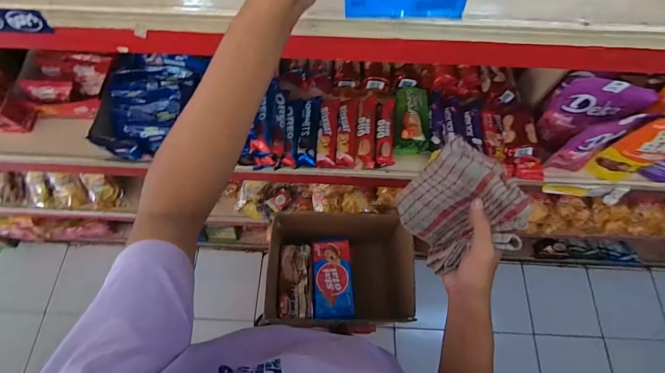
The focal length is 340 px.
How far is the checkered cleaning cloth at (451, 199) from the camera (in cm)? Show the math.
Edge pixels: (430, 160), (518, 250)
Actual size: about 14.8 cm
Size in the image = sqrt((518 - 430)^2 + (250 - 160)^2) = 126 px
Distance from the camera = focal length * actual size / size in the image = 340 * 14.8 / 126 = 39.9 cm
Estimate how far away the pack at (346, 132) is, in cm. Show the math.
Edge pixels: (349, 97), (345, 167)
Actual size: about 16.0 cm
Size in the image = sqrt((349 - 345)^2 + (167 - 97)^2) = 70 px
Distance from the camera = focal length * actual size / size in the image = 340 * 16.0 / 70 = 77.7 cm
